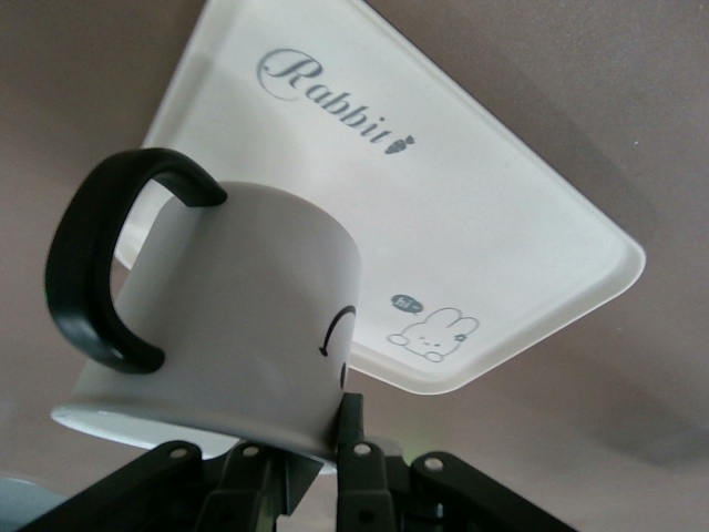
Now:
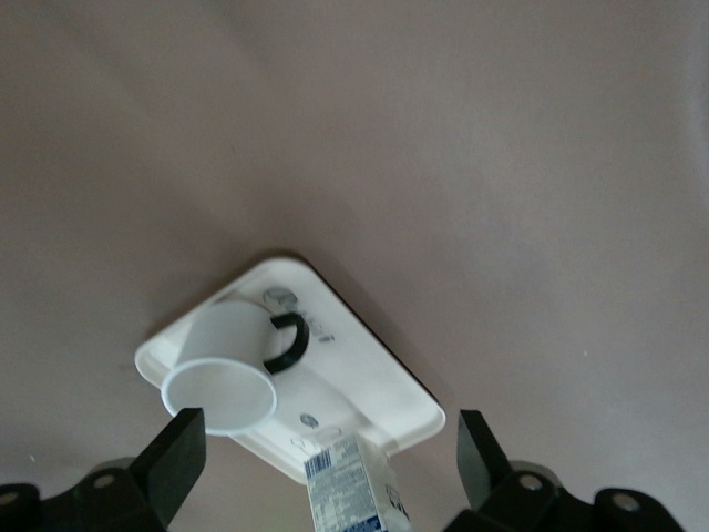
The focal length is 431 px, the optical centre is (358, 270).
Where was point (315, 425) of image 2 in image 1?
[417, 309]
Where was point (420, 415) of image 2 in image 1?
[595, 264]
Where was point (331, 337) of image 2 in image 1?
[409, 140]
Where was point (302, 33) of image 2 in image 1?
out of view
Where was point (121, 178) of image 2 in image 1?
out of view
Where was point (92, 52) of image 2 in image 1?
out of view
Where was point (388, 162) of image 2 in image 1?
out of view
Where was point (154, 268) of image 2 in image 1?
[55, 72]
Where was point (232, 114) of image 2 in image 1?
out of view
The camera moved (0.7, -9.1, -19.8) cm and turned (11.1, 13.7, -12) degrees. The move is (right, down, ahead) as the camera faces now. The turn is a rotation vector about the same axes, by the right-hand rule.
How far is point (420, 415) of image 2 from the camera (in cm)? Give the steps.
Match in image 1: (595, 264)
Lens distortion: small
Corrected for the turn = (595, 264) rotated by (-11.1, -13.7, 12) degrees = (467, 381)
Shift in x = 467 - 420 = 47 px
Pixels from centre = 467 - 358 = 109 px
Depth = (focal length * move right - pixels from centre * move ahead) / shift = (431 * 0.7 - 109 * (-19.8)) / 47 = (301.7 - (-2158.2)) / 47 = 2459.9 / 47 = 52.3 cm
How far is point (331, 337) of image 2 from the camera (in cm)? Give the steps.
Match in image 1: (409, 140)
Lens distortion: small
Corrected for the turn = (409, 140) rotated by (-11.1, -13.7, 12) degrees = (322, 229)
Shift in y = 229 - 337 = -108 px
Pixels from centre = 229 - 270 = -41 px
Depth = (focal length * move down - pixels from centre * move ahead) / shift = (431 * (-9.1) - (-41) * (-19.8)) / (-108) = (-3922.1 - 811.8) / (-108) = -4733.9 / (-108) = 43.8 cm
